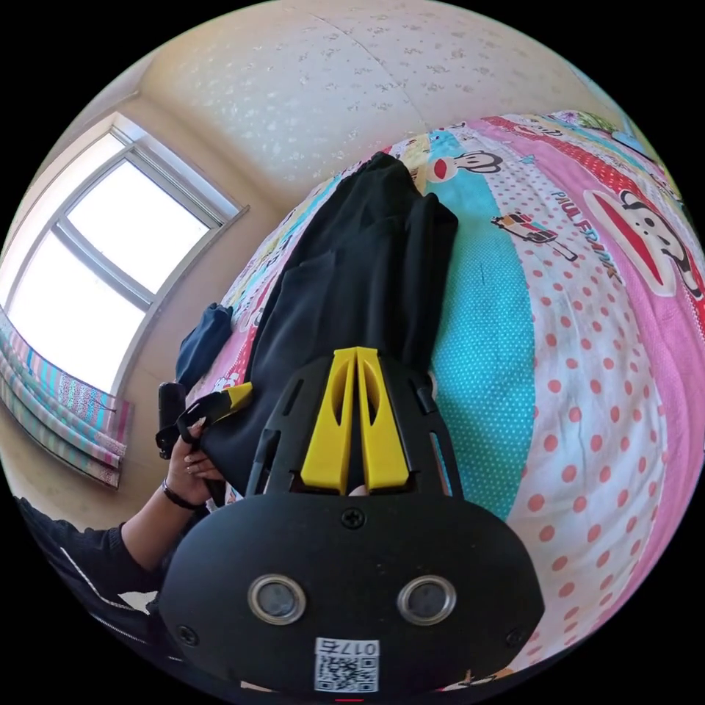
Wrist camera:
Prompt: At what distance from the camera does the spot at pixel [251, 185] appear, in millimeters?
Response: 1111mm

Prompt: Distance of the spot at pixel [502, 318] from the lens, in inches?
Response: 4.3in

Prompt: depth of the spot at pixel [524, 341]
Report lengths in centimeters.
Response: 9.5cm

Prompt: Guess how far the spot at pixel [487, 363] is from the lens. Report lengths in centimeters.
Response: 10.3cm

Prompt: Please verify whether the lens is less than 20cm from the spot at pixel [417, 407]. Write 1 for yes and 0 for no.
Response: 1

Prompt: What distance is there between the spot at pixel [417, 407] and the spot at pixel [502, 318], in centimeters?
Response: 8.8cm

